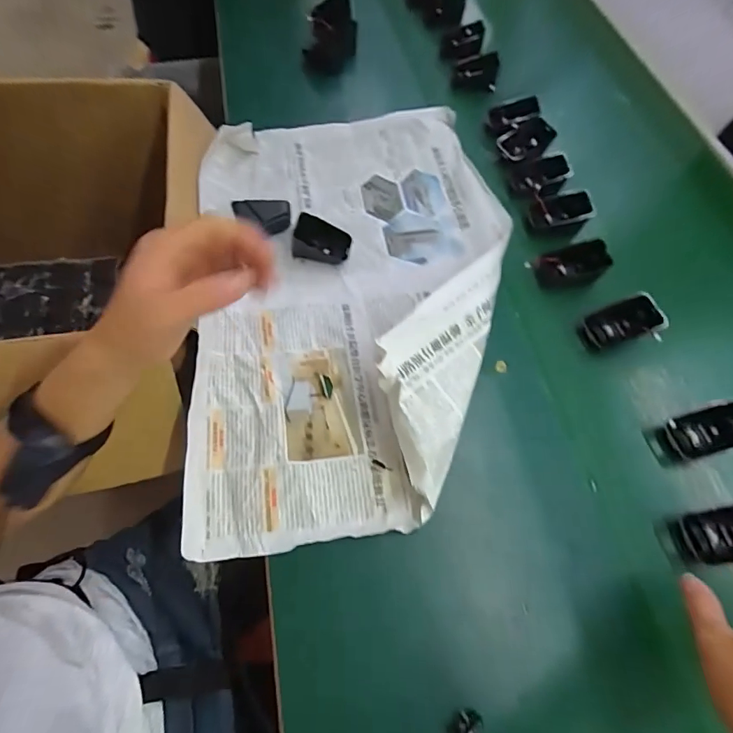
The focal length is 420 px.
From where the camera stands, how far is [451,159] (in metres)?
0.58

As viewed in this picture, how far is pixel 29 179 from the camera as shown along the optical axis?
661mm

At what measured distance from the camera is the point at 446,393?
1.269ft

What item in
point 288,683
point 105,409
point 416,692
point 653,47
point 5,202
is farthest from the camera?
point 653,47

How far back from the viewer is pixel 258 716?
398mm

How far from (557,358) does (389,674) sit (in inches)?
13.95

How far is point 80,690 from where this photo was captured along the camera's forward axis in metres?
0.32

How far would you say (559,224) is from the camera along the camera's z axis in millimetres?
533

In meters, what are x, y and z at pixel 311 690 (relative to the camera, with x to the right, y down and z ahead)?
(-0.053, 0.301, 0.390)

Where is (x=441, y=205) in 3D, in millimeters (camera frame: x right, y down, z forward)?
(94, -205, 549)

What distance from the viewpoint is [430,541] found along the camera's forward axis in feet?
1.27

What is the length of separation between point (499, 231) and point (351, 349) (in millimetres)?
218

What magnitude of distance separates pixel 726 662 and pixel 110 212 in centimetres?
88.9

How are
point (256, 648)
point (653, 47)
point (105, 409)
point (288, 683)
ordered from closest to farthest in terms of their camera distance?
point (105, 409)
point (288, 683)
point (256, 648)
point (653, 47)

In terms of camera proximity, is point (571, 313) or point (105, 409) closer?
point (105, 409)

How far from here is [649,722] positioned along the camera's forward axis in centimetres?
37.3

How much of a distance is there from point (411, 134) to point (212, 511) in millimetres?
545

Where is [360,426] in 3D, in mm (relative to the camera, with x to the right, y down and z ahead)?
(-7, 59, 419)

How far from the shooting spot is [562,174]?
0.56 meters

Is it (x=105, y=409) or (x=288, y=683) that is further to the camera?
(x=288, y=683)

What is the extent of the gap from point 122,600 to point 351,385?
0.32 m

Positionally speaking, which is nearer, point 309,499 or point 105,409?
point 105,409

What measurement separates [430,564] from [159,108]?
24.26 inches
